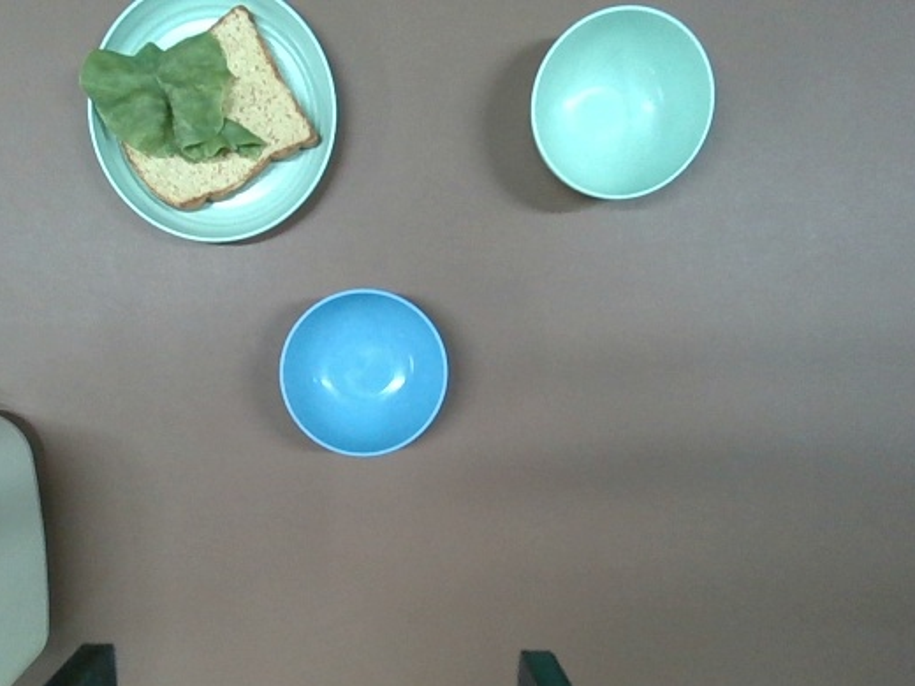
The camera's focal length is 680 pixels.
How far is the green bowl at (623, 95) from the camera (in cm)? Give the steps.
Physical size ≈ 13.2 cm
Edge pixels: (532, 102), (713, 102)
Size in pixels = 713 - 532 = 181 px
Depth = focal length × physical size / size in pixels = 680 × 13.2 / 181 = 49.6 cm
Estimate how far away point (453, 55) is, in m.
0.549
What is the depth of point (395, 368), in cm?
59.3
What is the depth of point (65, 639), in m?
0.663
